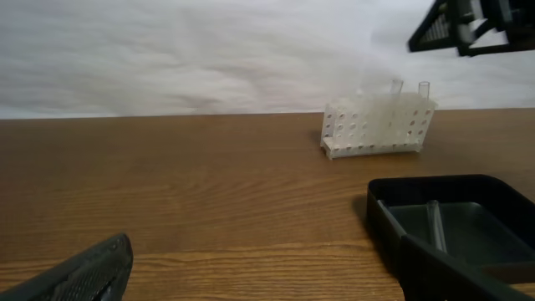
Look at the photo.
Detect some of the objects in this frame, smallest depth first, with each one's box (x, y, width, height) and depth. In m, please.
- black plastic tray: [367, 175, 168, 108]; 0.338 m
- clear glass test tube: [427, 200, 20, 53]; 0.354 m
- white test tube rack: [320, 80, 117, 79]; 0.461 m
- clear glass test tube: [418, 82, 12, 18]; 0.633 m

